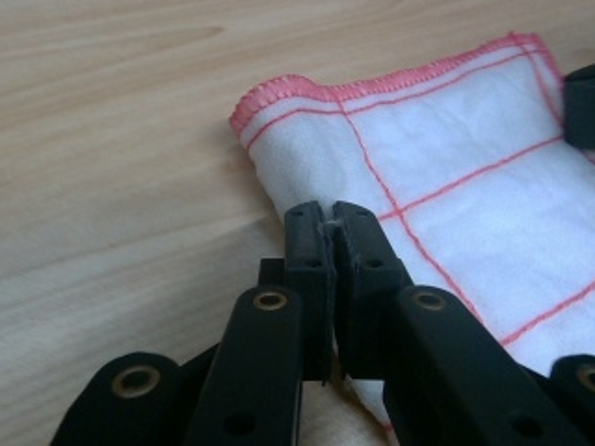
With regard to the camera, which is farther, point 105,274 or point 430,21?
point 430,21

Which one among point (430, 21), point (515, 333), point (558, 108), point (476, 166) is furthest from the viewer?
point (430, 21)

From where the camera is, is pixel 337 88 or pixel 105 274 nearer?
pixel 105 274

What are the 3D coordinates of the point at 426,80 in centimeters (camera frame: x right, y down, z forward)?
(4.6, -5.1, 14.5)

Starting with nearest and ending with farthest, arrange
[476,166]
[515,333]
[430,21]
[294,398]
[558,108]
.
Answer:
[294,398], [515,333], [476,166], [558,108], [430,21]

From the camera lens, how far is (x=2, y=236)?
0.332 ft

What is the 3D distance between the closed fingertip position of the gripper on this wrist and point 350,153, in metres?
0.029

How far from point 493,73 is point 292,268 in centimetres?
12.3

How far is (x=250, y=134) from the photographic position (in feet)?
0.346

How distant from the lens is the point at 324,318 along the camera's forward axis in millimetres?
76

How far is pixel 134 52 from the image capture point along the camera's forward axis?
0.452 feet

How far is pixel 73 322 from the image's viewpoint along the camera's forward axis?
96 millimetres

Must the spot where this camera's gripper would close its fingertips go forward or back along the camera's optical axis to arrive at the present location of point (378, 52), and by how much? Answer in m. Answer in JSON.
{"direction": "forward", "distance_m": 0.049}

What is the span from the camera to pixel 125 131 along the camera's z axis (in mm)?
123

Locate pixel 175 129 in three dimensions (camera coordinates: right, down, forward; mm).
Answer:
(-39, -30, 127)

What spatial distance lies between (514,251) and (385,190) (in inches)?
1.53

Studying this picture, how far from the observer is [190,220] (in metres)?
0.114

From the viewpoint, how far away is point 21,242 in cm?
10.2

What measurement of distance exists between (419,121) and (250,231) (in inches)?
2.66

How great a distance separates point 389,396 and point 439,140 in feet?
0.287

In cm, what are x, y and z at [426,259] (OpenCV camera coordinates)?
(3.3, 0.9, 10.4)

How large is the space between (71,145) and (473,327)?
115 mm

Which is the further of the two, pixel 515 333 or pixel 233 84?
pixel 233 84

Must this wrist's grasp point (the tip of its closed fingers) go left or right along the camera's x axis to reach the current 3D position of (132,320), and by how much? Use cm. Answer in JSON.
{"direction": "left", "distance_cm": 4.8}

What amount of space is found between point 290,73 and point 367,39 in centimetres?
4.1

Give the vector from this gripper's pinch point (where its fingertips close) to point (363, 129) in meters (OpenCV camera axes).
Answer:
(0.013, -0.037, 0.012)

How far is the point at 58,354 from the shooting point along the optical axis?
0.302 feet
